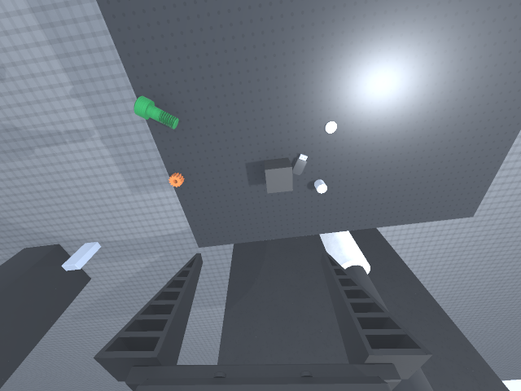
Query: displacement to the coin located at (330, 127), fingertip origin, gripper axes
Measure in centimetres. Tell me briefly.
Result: Shift 12.4 cm to the right, 4.1 cm up and 25.5 cm forward.
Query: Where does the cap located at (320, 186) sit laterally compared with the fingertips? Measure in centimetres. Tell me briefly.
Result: 11.7 cm to the right, more or less.
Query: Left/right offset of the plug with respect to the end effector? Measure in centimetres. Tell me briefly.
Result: Should be 7.5 cm to the right.
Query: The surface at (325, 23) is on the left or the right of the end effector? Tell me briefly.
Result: Easy: right.
